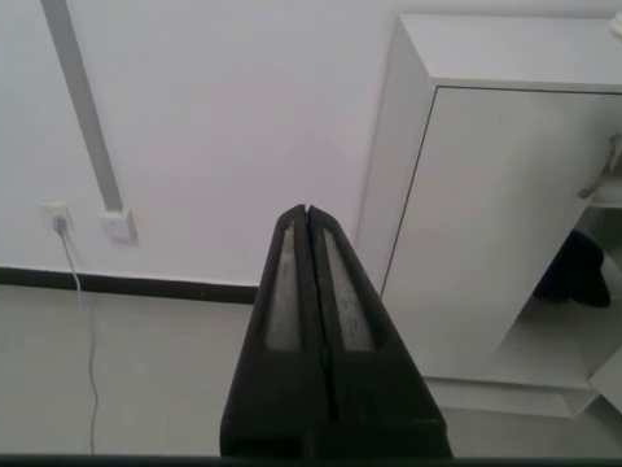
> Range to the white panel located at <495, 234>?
The white panel located at <495, 234> lies at roughly 22.0 in from the camera.
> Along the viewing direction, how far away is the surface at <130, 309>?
Seen from the camera, the surface at <130, 309> lies at a depth of 38.4 in.
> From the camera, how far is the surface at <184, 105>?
The surface at <184, 105> is at a depth of 27.5 in.
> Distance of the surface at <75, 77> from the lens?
Looking through the camera, the surface at <75, 77> is about 25.5 in away.
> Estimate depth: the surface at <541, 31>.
Judging by eye, the surface at <541, 31> is 20.9 in from the camera.
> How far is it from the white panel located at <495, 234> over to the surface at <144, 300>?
Between the white panel located at <495, 234> and the surface at <144, 300>, the distance is 31.2 in.
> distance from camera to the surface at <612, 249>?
The surface at <612, 249> has a depth from the camera of 31.4 in.
